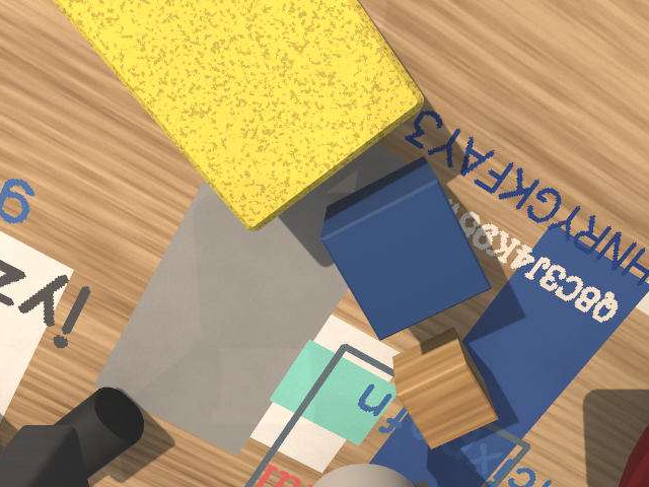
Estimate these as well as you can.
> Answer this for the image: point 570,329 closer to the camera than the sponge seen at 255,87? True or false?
False.
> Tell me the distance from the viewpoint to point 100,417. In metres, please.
0.206
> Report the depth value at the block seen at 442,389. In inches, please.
7.3
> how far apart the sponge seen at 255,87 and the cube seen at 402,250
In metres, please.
0.060
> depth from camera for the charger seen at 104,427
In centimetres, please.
20.5
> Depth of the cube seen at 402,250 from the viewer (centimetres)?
15.9
